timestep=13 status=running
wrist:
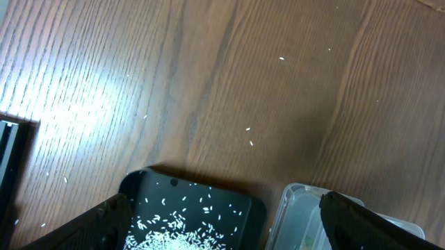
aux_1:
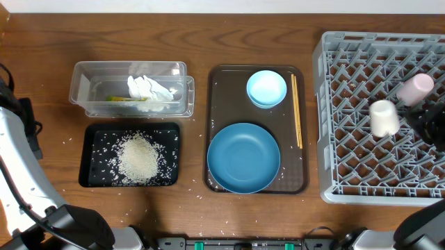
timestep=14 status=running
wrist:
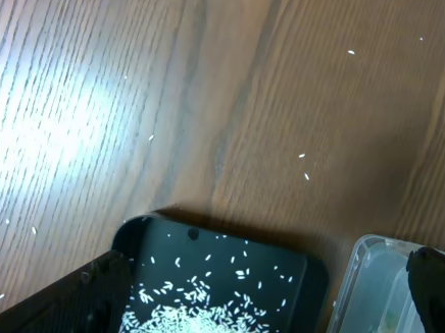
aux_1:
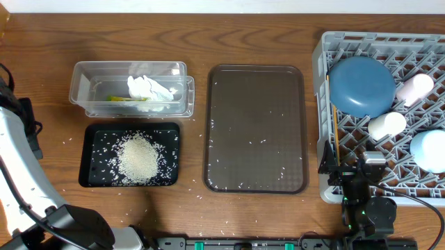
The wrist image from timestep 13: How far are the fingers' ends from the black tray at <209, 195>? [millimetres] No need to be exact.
about 234 millimeters
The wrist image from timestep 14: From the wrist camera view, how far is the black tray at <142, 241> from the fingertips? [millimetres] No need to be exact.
about 242 millimeters
